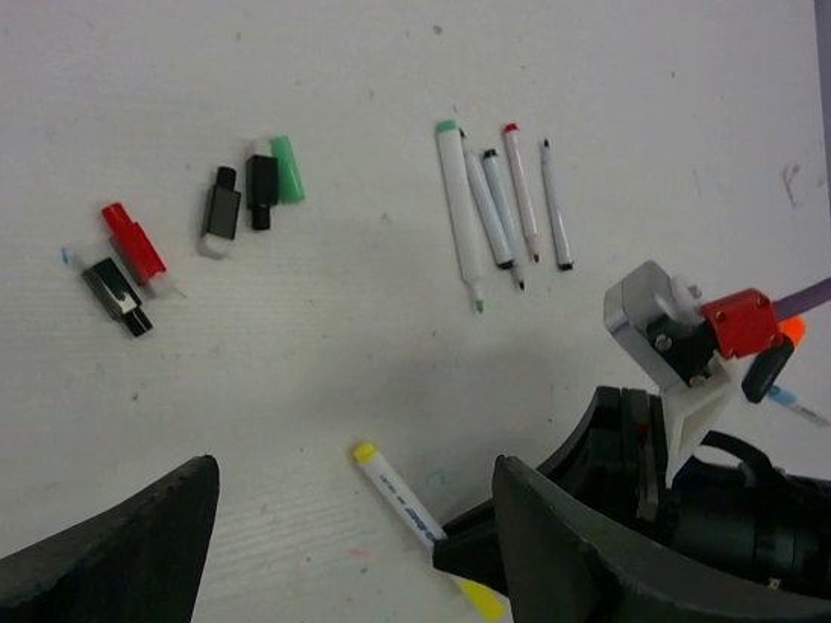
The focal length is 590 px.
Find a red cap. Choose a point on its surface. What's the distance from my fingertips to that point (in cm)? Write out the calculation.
Where the fingertips would meet: pixel (363, 463), depth ≈ 14.8 cm
Red cap: pixel (141, 258), depth ≈ 24.2 cm
Forward = object depth - fingertip depth = 24.2 - 14.8 = 9.4 cm
Right of the fingertips ≈ -9.6 cm
Down from the fingertips ≈ -6.8 cm
Total distance = sqrt(forward^2 + right^2 + down^2) = sqrt(9.4^2 + (-9.6)^2 + (-6.8)^2) = 15.1 cm
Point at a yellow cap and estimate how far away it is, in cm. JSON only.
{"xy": [479, 594], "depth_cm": 31.3}
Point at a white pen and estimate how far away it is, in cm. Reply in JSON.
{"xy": [563, 255], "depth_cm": 39.2}
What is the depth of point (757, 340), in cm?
18.9
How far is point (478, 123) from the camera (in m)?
0.362
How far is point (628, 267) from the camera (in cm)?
43.8
